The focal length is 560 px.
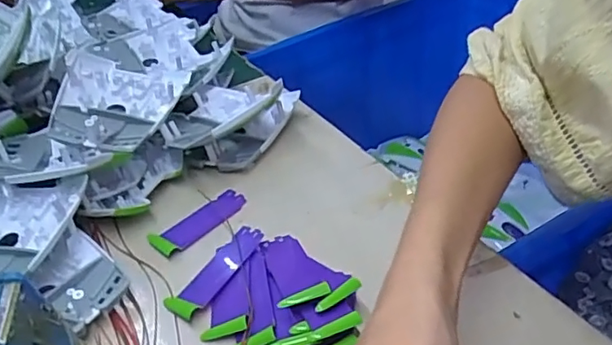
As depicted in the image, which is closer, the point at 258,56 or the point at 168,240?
the point at 168,240

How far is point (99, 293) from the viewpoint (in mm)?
364

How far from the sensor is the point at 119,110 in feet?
1.484

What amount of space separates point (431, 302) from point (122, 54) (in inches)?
15.95

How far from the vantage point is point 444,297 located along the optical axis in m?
0.249

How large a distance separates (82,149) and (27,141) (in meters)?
0.067

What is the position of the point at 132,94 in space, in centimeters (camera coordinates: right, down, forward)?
(-14.7, -6.6, 46.9)

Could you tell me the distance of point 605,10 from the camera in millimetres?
296

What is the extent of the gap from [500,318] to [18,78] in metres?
0.422

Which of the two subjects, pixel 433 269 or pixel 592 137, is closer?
pixel 433 269

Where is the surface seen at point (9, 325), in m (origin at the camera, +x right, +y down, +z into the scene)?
(-0.131, 0.067, 0.245)

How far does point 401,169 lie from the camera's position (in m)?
0.939

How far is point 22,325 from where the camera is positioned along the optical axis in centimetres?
25.1

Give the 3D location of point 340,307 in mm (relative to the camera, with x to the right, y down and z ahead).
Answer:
(20, 78, 322)

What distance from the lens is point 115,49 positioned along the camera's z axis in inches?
21.04

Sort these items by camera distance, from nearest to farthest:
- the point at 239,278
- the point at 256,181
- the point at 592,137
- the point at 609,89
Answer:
the point at 609,89
the point at 592,137
the point at 239,278
the point at 256,181

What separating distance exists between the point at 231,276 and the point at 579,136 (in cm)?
23.3

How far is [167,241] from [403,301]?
0.704ft

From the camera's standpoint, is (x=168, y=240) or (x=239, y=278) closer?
(x=239, y=278)

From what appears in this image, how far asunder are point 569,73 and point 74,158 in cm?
34.1

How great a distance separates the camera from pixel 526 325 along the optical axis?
0.318 metres

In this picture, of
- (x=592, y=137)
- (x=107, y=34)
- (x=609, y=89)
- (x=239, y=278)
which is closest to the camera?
(x=609, y=89)

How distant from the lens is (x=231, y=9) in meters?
0.934
